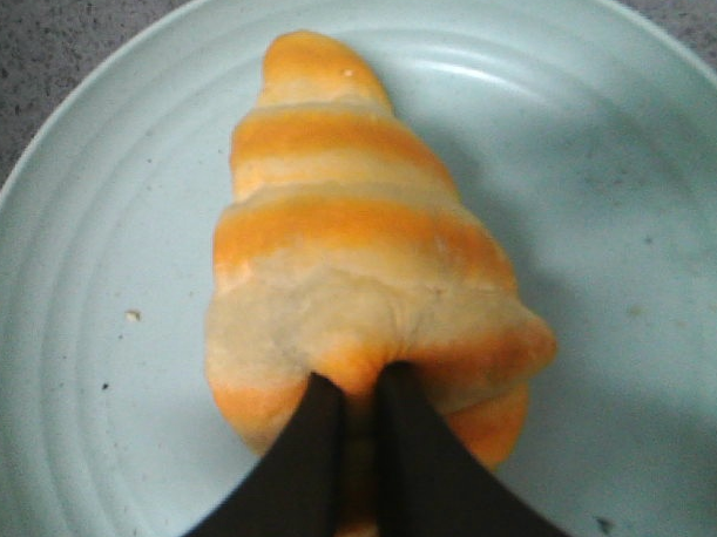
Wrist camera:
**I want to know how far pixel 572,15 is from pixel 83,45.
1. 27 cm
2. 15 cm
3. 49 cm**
2. 15 cm

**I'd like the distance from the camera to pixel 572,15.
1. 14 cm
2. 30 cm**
1. 14 cm

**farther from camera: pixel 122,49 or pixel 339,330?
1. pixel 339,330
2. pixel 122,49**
2. pixel 122,49

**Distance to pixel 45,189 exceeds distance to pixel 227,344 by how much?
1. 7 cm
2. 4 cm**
2. 4 cm

